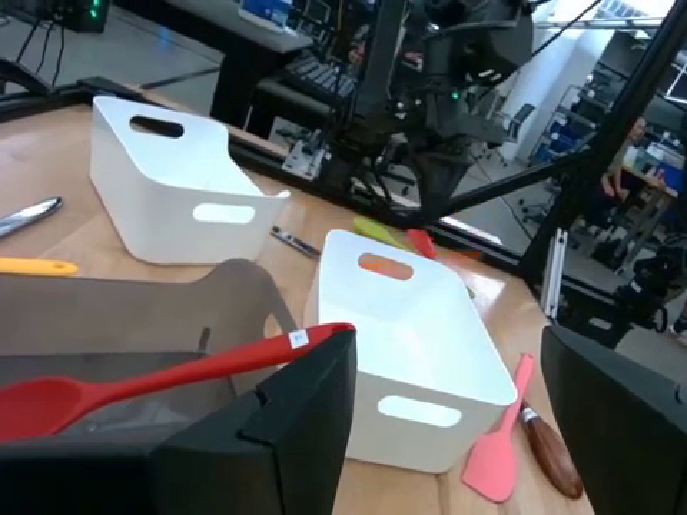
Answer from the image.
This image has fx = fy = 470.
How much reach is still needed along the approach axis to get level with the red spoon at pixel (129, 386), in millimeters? ~103 mm
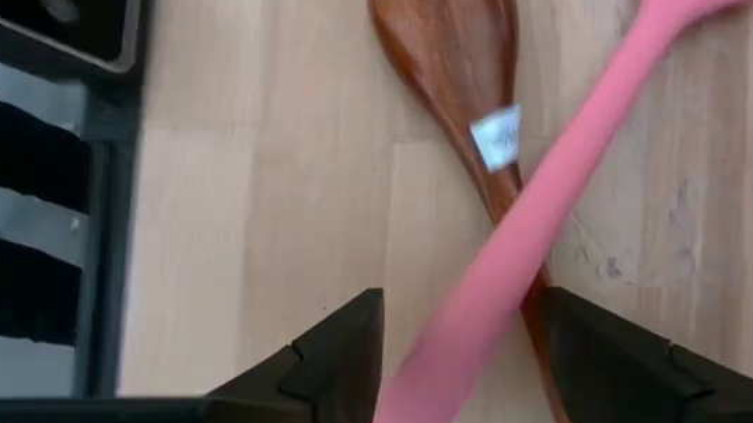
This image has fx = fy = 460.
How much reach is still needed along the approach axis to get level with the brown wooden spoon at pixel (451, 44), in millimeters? ~34 mm
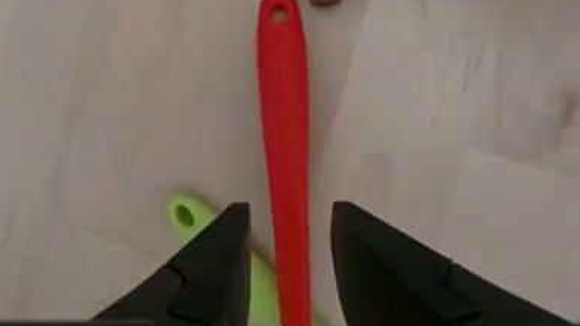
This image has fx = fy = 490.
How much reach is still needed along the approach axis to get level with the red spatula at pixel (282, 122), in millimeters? ~69 mm
